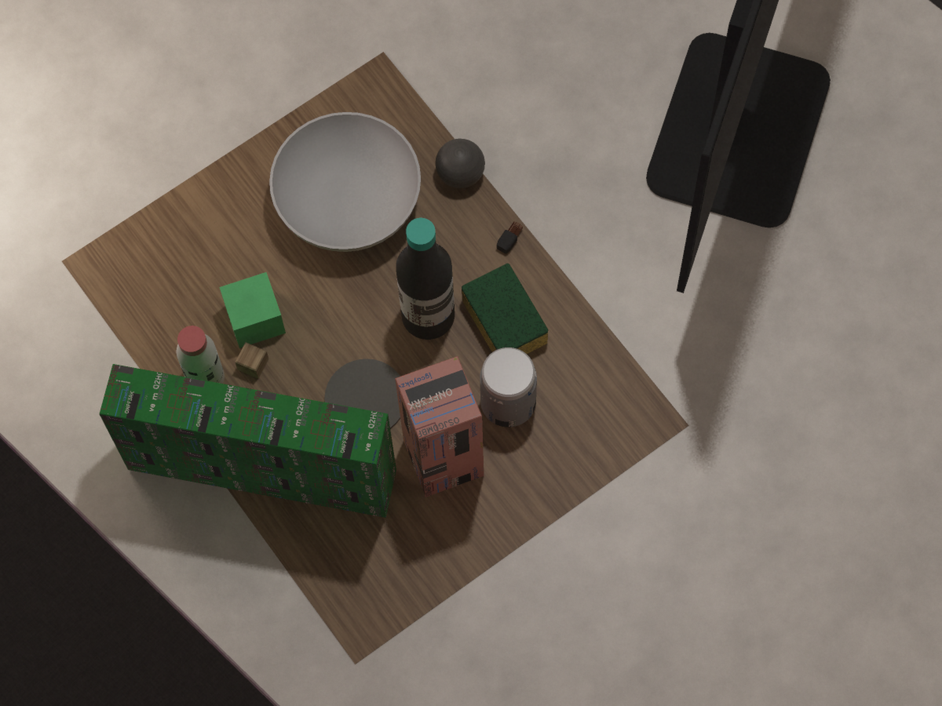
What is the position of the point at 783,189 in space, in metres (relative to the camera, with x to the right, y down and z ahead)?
(0.357, -0.187, 2.550)

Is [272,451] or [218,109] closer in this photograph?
[272,451]

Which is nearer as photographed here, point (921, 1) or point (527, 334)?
point (527, 334)

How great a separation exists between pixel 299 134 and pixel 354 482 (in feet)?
1.460

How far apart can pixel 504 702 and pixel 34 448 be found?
23.20 inches

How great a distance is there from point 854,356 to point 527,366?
1.251 ft

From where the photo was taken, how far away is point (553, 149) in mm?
2584

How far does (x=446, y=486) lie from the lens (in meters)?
2.427

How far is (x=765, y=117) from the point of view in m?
2.583

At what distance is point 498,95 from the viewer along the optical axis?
261.0cm

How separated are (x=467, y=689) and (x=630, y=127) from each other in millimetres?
687

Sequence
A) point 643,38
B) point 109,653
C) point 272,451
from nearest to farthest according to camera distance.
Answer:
point 272,451
point 643,38
point 109,653

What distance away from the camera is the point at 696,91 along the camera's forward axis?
102.22 inches

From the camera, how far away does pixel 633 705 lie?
2.351 m

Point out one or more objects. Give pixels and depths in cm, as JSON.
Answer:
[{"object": "bottle", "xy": [198, 355], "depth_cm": 239.0}, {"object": "plug", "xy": [509, 238], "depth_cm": 252.7}]

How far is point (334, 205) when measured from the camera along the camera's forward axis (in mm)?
2557

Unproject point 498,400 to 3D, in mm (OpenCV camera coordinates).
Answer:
(30, 51, 2387)

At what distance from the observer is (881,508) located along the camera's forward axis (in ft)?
7.951
